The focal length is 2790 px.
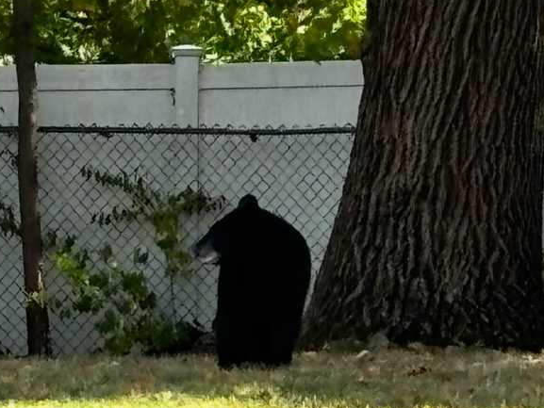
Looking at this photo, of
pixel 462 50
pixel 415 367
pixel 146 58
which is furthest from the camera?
pixel 146 58

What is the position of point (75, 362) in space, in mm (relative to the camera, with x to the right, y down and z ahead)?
(-1102, 890, 15708)

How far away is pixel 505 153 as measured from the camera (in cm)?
1670

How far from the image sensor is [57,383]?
42.5ft

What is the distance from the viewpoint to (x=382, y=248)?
16639mm

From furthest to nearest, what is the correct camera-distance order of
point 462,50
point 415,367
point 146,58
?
point 146,58
point 462,50
point 415,367

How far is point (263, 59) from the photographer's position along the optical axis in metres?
28.2

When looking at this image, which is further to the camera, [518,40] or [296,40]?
[296,40]

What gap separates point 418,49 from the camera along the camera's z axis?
54.3 feet

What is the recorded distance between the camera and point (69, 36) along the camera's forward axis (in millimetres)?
28350

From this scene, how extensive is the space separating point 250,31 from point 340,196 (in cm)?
980

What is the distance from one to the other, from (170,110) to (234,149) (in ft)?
1.84

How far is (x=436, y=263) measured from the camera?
16450mm

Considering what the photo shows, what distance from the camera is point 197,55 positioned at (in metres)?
19.2

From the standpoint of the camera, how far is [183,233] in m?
19.2

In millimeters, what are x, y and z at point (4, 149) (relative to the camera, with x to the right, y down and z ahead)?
(-1853, -378, 19350)

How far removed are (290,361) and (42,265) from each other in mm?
4791

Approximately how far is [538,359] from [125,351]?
407 centimetres

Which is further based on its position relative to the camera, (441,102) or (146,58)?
(146,58)

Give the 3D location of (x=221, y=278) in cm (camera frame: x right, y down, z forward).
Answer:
(-25, 37, 1390)

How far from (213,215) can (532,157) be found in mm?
2923

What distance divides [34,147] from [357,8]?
36.4ft

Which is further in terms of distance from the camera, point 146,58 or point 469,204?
point 146,58
